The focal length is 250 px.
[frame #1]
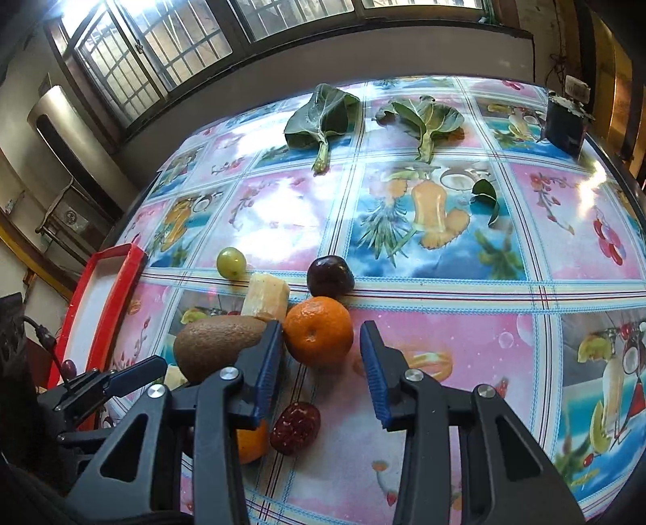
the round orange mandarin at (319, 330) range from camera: 112 millimetres
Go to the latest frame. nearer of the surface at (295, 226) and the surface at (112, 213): the surface at (295, 226)
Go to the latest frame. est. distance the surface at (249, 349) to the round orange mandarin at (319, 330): 34 millimetres
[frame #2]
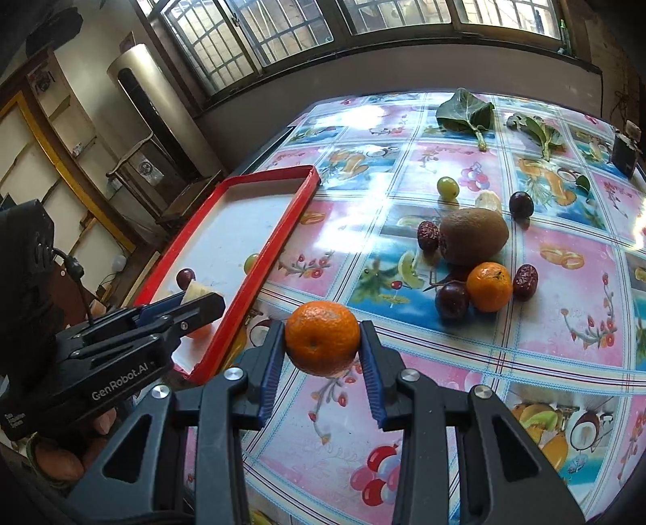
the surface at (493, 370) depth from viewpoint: 128 millimetres
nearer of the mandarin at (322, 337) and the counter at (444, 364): the mandarin
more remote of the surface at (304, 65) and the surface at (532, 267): the surface at (304, 65)
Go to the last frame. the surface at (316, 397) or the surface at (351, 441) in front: the surface at (351, 441)
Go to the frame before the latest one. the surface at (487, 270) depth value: 128 millimetres
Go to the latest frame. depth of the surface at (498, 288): 134 millimetres
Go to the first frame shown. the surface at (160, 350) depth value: 175 millimetres
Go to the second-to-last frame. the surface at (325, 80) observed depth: 894 millimetres
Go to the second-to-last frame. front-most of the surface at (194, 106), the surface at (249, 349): the surface at (249, 349)
